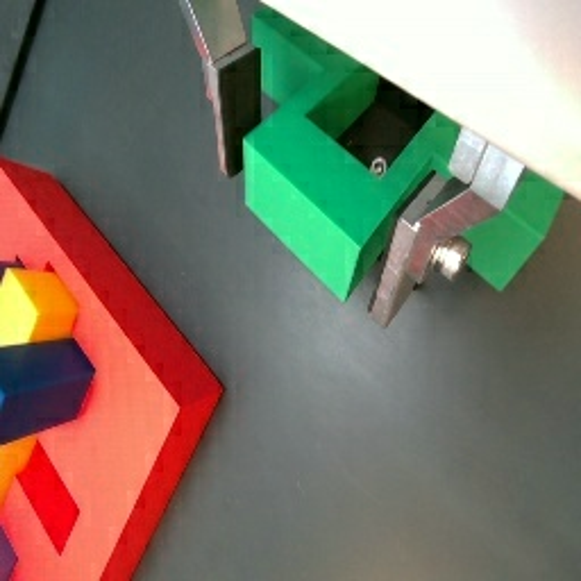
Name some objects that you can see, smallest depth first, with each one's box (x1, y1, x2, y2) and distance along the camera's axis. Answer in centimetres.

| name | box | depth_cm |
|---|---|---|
| dark blue block | [0, 338, 95, 445] | 20.5 |
| red board | [0, 159, 222, 581] | 21.8 |
| yellow block | [0, 268, 77, 347] | 21.9 |

